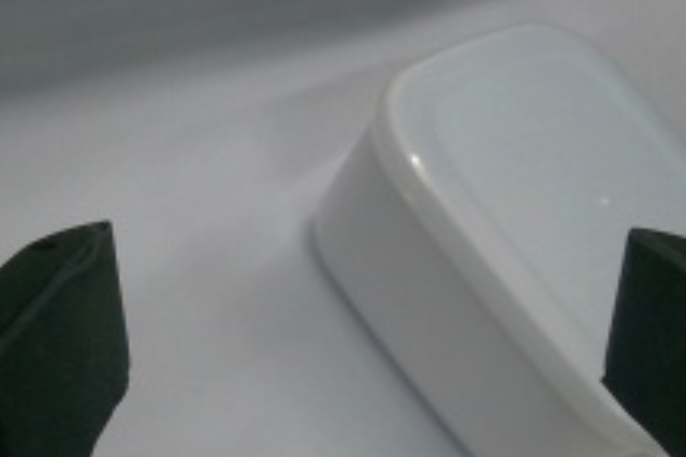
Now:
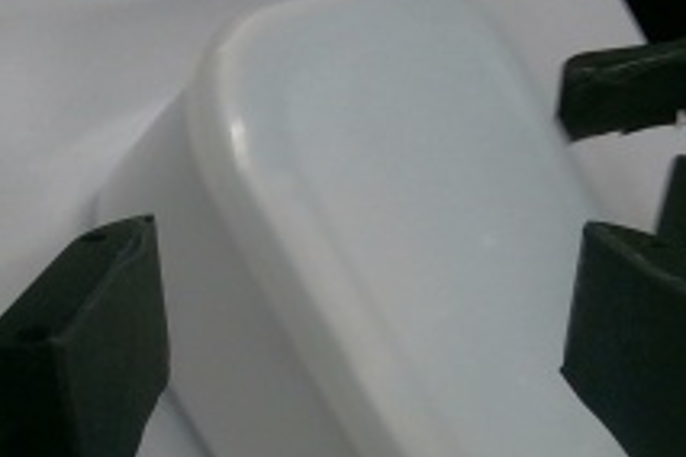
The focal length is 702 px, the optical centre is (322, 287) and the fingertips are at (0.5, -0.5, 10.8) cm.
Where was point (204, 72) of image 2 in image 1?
[380, 115]
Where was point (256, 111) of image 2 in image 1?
[421, 135]
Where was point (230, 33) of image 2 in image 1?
[394, 84]
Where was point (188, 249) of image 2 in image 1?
[385, 237]
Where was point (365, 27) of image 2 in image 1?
[493, 67]
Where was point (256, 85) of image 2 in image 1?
[420, 117]
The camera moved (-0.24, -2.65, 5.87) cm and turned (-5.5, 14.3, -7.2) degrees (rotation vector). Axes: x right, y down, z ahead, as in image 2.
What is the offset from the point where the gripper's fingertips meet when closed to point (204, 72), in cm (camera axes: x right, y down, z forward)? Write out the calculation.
Same point in image 1: (380, 115)
Lens distortion: small
Without the rotation = (380, 115) rotated by (5.5, -14.3, 7.2) degrees = (229, 38)
Parallax in y = 38 - 72 = -34 px
Pixels from centre = 38 - 287 = -249 px
Depth = (focal length · move down - pixels from centre · move ahead) / parallax = (702 · (-2.65) - (-249) · 5.87) / (-34) = (-1860.3 - (-1461.63)) / (-34) = -398.67 / (-34) = 11.7 cm
Right of the camera = (x - centre x) · depth / focal length = (204 - 322) · 11.7 / 702 = -2.0 cm
Down from the camera = (y - centre y) · depth / focal length = (72 - 287) · 11.7 / 702 = -3.6 cm
From the fingertips = (right, down, depth) - fingertips = (-2.0, -3.6, 11.7) - (0.5, -0.5, 10.8) = (-2.5, -3.1, 0.9) cm
Between the fingers? no
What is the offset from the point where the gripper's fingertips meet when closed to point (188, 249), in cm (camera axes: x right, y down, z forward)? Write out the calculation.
Same point in image 1: (385, 237)
Lens distortion: small
Without the rotation = (385, 237) rotated by (5.5, -14.3, 7.2) degrees = (219, 165)
Parallax in y = 165 - 249 = -84 px
Pixels from centre = 165 - 287 = -122 px
Depth = (focal length · move down - pixels from centre · move ahead) / parallax = (702 · (-2.65) - (-122) · 5.87) / (-84) = (-1860.3 - (-716.14)) / (-84) = -1144.16 / (-84) = 13.6 cm
Right of the camera = (x - centre x) · depth / focal length = (188 - 322) · 13.6 / 702 = -2.6 cm
Down from the camera = (y - centre y) · depth / focal length = (249 - 287) · 13.6 / 702 = -0.7 cm
From the fingertips = (right, down, depth) - fingertips = (-2.6, -0.7, 13.6) - (0.5, -0.5, 10.8) = (-3.1, -0.2, 2.8) cm
Between the fingers? no
